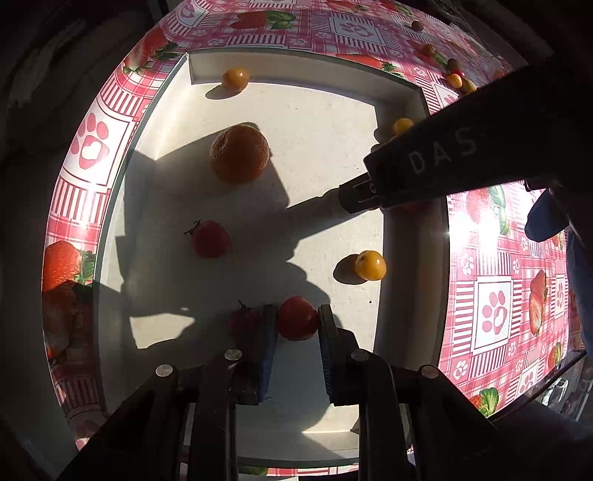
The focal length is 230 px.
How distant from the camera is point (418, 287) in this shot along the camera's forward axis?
0.470 ft

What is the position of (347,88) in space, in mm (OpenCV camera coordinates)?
(44, -149, 165)

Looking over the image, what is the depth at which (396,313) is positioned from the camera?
0.472 feet

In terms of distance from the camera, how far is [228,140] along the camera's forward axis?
0.374ft

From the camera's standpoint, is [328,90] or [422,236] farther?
[328,90]

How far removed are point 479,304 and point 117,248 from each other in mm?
290

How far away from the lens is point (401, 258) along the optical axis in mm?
150

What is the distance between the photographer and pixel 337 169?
0.154m

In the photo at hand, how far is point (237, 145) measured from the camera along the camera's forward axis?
114 mm

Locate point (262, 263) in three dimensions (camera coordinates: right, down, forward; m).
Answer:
(-0.022, 0.007, 0.138)

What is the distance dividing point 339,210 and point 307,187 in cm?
2.6

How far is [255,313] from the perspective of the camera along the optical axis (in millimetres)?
133

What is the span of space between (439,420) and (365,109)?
215mm

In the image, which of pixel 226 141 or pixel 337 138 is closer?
pixel 226 141

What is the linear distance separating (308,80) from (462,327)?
0.255 m

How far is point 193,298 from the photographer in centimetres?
13.1

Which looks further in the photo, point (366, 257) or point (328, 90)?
point (328, 90)
